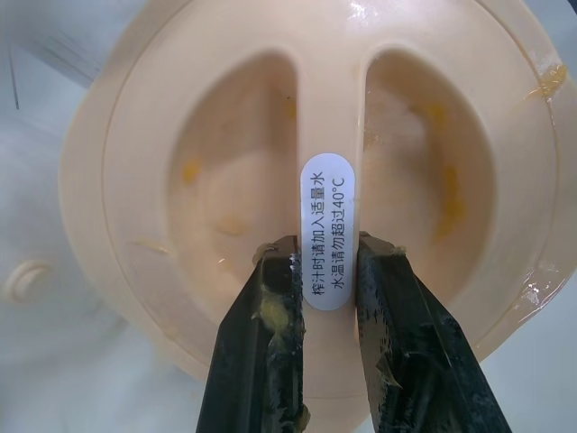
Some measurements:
From this vantage point, how far off is the white label at (329,226)?
Close to 8.7 cm.

Is it more than 25 cm from the camera to the point at (173,308)?
no

Find the depth of the point at (494,183).
Somewhere near 9.9 cm.

